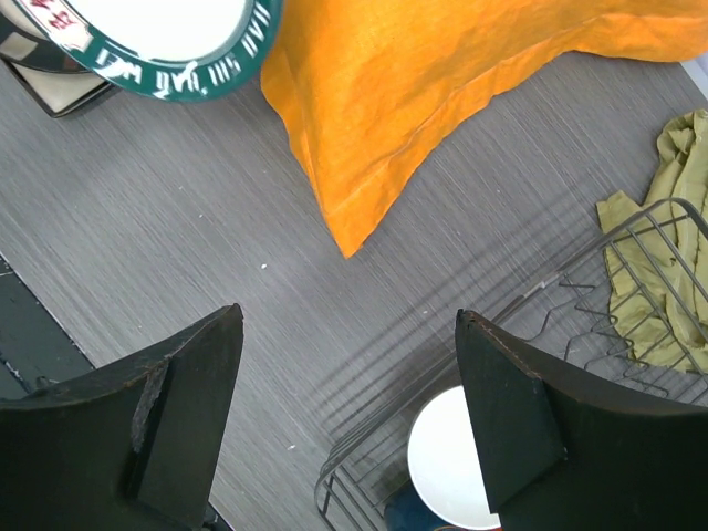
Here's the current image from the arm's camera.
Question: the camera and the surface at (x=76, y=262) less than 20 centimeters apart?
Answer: Nope

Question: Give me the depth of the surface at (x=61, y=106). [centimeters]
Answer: Close to 40.4 centimeters.

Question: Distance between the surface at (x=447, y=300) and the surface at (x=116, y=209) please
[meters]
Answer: Around 0.346 meters, point to point.

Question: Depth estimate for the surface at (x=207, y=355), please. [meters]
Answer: About 0.115 meters.

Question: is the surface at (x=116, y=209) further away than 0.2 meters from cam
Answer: Yep

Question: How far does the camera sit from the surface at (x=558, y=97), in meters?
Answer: It's about 0.472 meters away.

